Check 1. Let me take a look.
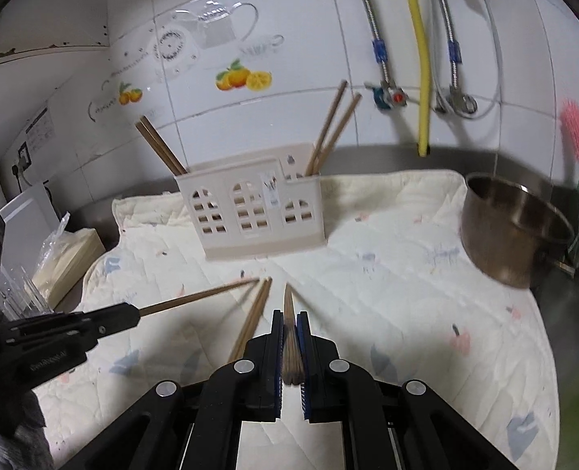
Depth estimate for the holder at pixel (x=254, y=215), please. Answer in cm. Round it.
33
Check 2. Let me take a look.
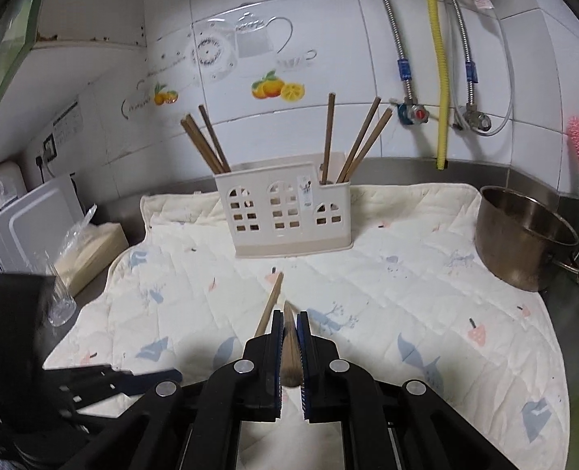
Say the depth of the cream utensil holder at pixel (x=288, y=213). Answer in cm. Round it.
36
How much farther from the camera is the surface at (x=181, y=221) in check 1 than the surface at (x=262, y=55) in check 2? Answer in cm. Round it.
9
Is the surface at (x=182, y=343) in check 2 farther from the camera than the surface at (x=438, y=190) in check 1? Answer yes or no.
No.
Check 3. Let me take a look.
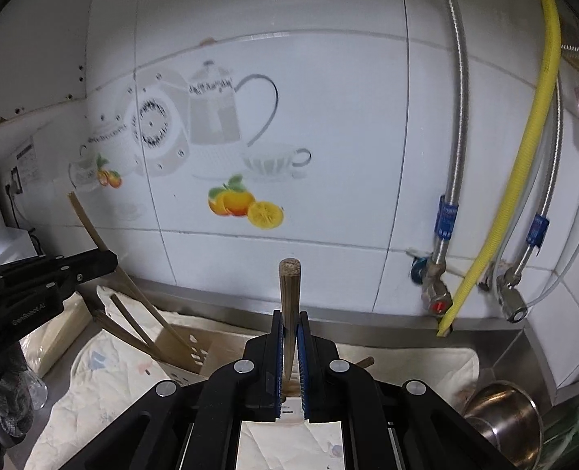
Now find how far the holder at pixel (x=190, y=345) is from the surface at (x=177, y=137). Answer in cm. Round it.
28
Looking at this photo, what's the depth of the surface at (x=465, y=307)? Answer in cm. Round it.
31
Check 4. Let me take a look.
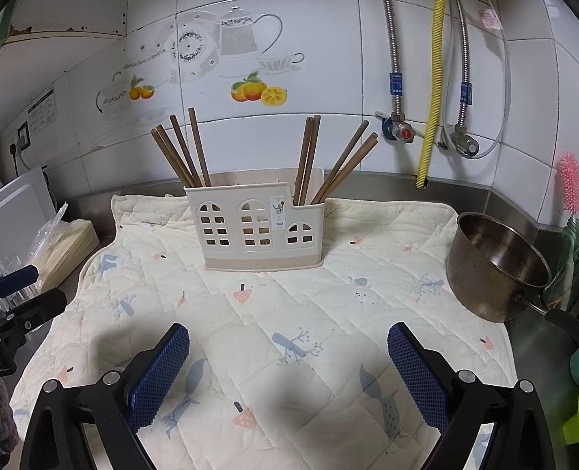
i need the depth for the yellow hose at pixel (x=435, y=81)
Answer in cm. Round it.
31
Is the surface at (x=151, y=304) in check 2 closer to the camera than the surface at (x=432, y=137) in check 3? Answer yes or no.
No.
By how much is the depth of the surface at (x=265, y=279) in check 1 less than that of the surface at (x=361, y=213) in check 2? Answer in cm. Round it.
13
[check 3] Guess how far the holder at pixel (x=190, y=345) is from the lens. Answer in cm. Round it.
30
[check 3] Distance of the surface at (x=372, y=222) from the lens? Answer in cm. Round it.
28
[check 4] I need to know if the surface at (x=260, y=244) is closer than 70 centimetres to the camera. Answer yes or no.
Yes.
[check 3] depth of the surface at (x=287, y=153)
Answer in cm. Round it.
26
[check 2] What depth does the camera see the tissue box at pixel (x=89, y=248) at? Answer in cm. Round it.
45
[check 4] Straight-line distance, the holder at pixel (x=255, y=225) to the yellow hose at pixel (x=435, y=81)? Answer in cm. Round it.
39
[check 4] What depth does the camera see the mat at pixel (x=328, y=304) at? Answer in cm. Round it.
32
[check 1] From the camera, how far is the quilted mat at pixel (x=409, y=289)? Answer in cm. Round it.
26
